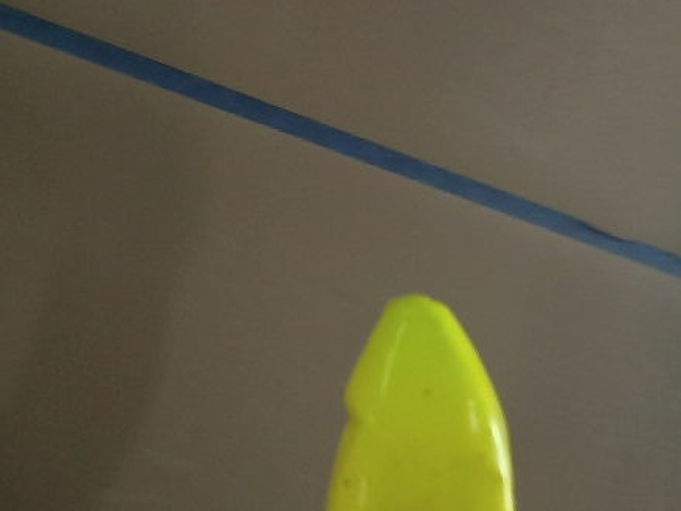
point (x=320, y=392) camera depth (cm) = 30.2
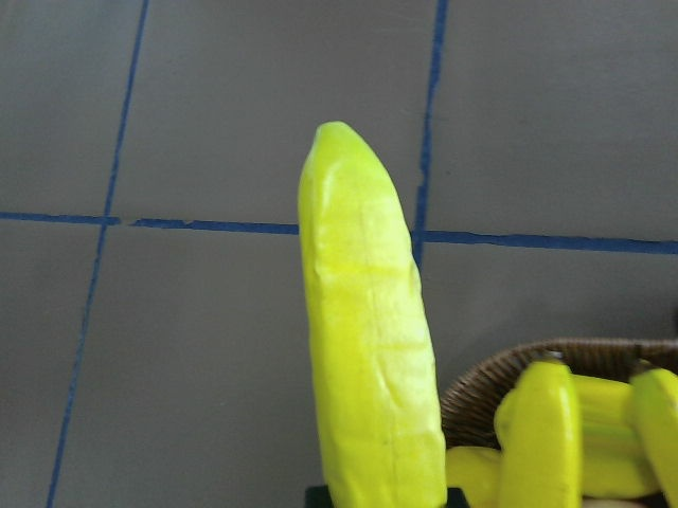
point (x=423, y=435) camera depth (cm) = 12.2
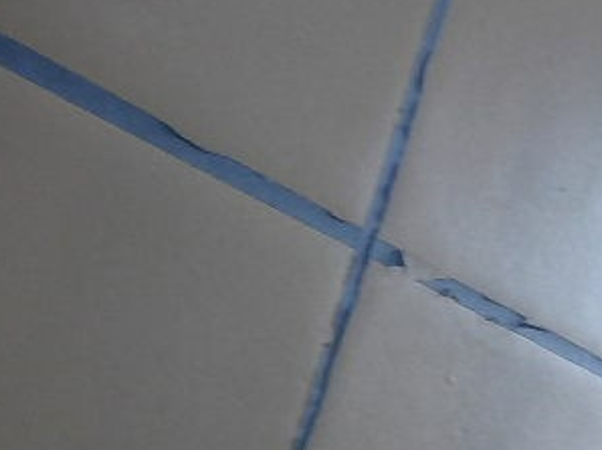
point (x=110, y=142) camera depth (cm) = 33.4
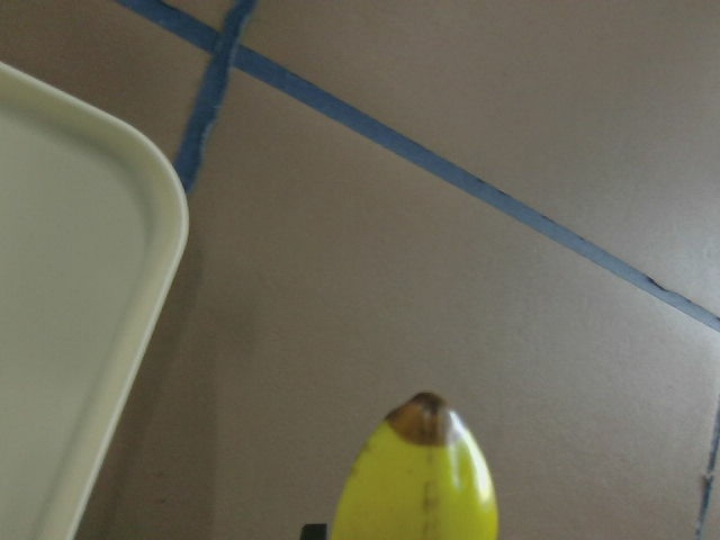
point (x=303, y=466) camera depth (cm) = 22.2
